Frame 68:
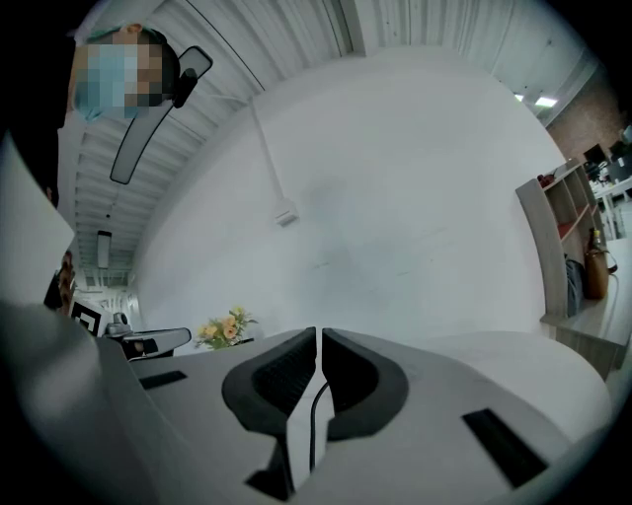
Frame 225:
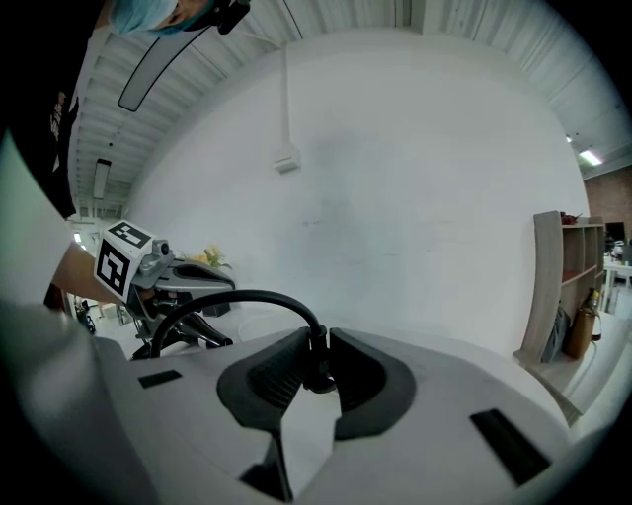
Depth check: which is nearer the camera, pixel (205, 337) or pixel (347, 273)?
Pixel (205, 337) is nearer the lens.
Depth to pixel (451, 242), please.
It's 378 millimeters away.
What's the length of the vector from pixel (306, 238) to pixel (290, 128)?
Close to 491 millimeters.
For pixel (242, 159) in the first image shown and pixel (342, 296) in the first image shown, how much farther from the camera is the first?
About 267 millimeters further away.
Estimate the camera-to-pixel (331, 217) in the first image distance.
The camera is 573 millimeters from pixel (331, 217) in the first image.
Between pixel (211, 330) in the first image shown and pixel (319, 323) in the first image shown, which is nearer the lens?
Going with pixel (211, 330) in the first image shown.
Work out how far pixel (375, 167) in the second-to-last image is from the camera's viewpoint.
I'd estimate 530 millimeters.
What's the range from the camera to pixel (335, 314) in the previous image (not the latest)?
Roughly 534 millimeters from the viewpoint.
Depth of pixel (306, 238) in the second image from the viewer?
It's roughly 522 millimeters from the lens.
